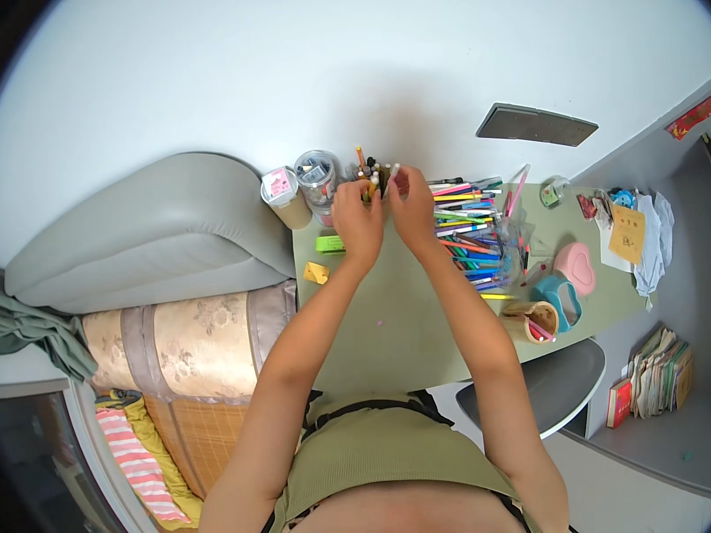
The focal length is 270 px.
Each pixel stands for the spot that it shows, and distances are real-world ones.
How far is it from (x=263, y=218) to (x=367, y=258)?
21.4cm

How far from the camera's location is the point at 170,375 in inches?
29.06

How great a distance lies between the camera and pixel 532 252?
57.0 cm

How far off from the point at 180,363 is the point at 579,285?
119.1cm

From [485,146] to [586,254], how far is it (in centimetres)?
38.2

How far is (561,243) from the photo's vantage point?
1.881ft

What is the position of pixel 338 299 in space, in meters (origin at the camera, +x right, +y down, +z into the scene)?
(-0.024, 0.046, 0.380)

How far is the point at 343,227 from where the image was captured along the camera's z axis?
0.415 metres

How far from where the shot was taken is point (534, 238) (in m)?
0.583

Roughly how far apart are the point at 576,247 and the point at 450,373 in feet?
1.429

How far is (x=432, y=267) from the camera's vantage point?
1.285 feet

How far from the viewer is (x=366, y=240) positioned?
1.310ft

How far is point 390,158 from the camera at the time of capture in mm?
477

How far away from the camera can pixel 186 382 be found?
0.754 meters

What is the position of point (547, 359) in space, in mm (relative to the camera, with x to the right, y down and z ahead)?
(529, 262, 591)

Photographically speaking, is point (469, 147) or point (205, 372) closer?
point (469, 147)

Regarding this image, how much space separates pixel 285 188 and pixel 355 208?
125 mm

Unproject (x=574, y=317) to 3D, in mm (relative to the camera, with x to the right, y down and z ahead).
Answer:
(496, 116, 467)

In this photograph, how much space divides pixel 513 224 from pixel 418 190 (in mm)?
335
